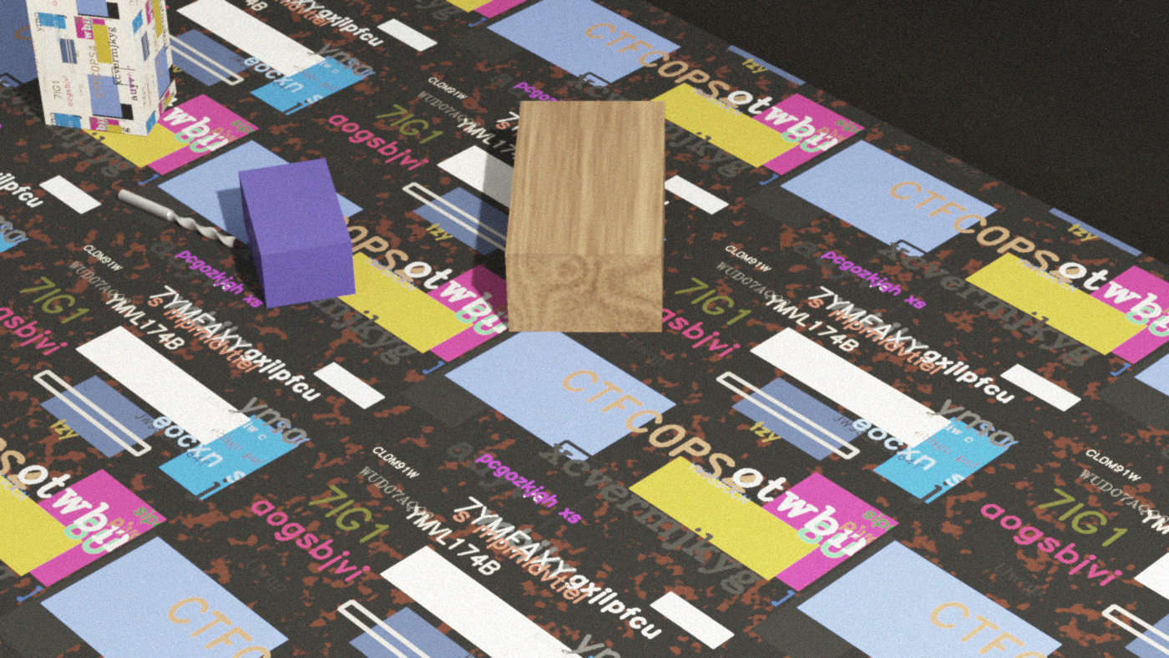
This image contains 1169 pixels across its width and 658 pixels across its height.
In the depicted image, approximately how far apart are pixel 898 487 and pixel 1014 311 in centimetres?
12.0

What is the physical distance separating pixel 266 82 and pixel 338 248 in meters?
0.17

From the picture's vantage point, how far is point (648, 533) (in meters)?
1.01

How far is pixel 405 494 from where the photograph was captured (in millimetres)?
1032

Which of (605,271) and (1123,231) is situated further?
(1123,231)

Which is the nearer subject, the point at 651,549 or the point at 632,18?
the point at 651,549

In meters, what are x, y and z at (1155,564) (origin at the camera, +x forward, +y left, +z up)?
(0.992, -0.200, -0.083)

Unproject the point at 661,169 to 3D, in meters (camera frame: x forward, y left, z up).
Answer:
(1.134, -0.031, 0.064)

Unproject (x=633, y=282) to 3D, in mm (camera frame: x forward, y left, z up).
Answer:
(1095, -19, 18)

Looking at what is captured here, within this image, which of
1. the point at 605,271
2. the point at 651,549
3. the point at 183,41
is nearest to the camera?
the point at 651,549

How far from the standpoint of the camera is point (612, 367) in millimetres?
1091

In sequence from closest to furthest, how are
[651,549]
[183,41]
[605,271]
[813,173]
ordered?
[651,549]
[605,271]
[813,173]
[183,41]

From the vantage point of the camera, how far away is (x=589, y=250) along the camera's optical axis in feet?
3.58

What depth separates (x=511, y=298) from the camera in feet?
3.61

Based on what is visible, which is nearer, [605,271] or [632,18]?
[605,271]

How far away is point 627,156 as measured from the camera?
3.748 feet

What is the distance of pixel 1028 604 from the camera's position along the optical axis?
0.98 m

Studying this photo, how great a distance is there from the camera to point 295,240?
112.0 cm

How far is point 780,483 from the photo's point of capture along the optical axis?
3.386ft

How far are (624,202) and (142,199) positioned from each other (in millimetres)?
212

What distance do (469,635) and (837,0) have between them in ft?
1.49

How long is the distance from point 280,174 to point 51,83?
13.3 cm

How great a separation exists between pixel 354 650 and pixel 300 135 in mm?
331
